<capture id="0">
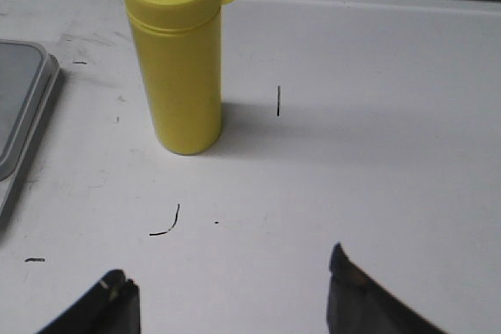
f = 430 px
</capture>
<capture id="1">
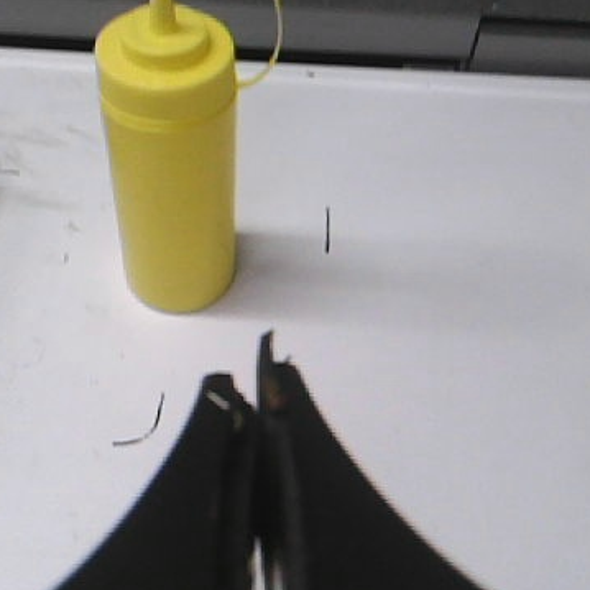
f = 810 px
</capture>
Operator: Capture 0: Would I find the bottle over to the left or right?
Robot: left
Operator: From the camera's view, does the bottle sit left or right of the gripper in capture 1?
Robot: left
